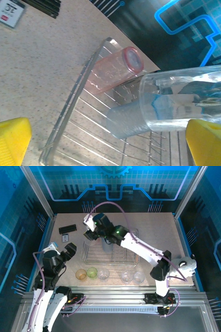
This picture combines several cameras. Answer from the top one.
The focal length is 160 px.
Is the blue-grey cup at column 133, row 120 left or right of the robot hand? Relative to the end effector, the blue-grey cup at column 133, row 120 falls on the right.
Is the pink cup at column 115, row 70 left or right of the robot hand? Relative to the end effector, the pink cup at column 115, row 70 falls on the right.
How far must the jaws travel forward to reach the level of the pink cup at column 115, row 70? The approach depth from the fingertips to the pink cup at column 115, row 70 is about 22.6 centimetres.
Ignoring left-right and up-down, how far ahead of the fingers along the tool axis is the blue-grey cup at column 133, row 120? To be level with the blue-grey cup at column 133, row 120, the gripper must still advance 18.0 centimetres.
